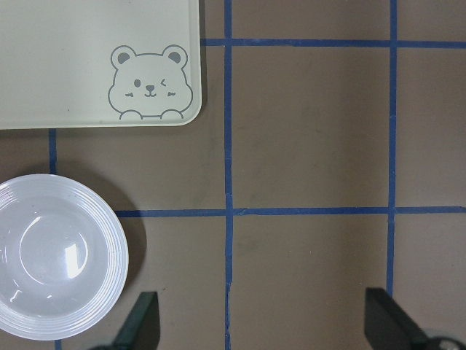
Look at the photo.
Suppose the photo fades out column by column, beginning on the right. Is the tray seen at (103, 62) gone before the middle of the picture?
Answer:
no
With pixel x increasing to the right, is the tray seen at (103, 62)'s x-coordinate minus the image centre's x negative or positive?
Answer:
negative
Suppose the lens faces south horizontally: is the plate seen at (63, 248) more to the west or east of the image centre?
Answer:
east
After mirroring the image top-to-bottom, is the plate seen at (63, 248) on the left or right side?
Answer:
left
